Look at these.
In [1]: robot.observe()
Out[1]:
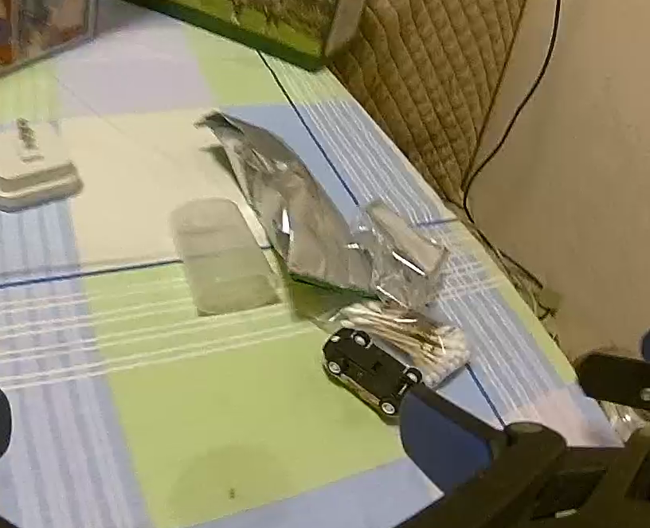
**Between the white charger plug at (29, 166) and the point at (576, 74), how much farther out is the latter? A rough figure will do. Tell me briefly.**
51 cm more distance.

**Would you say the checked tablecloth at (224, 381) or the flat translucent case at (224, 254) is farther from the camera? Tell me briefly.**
That would be the flat translucent case.

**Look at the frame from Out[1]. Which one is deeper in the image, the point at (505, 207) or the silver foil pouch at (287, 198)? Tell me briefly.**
Probably the point at (505, 207).

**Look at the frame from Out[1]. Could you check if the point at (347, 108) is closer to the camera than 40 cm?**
no

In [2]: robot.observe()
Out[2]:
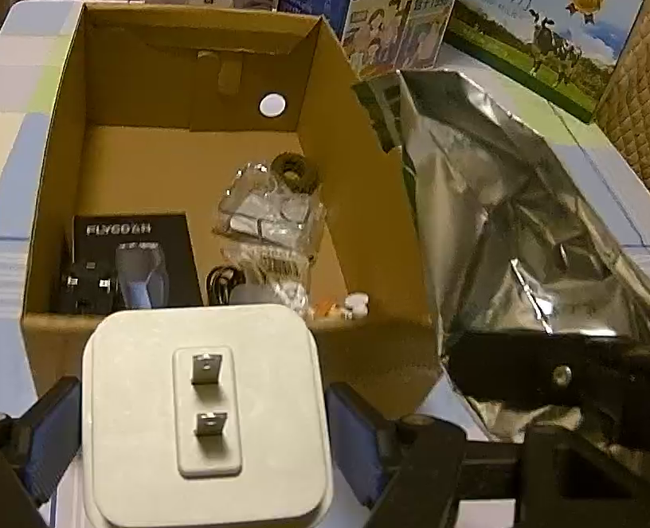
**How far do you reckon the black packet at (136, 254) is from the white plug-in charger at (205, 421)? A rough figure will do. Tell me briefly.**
Estimated: 26 cm.

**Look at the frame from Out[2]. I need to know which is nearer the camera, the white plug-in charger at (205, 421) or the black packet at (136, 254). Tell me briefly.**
The closer one is the white plug-in charger.

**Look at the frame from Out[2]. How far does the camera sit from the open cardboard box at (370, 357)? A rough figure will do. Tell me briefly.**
28 cm or so.

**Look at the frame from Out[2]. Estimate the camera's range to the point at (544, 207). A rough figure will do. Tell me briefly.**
16 cm, roughly.

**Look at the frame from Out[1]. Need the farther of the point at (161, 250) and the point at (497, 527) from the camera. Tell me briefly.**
The point at (161, 250) is deeper.

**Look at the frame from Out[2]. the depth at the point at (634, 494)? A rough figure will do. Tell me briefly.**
The point at (634, 494) sits about 7 cm away.

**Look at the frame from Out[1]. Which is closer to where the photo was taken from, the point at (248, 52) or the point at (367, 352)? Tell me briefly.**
The point at (367, 352) is closer.

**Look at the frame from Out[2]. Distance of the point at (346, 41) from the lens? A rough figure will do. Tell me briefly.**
It's 58 cm away.

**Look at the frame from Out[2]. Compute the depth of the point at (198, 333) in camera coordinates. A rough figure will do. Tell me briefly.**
Roughly 14 cm.

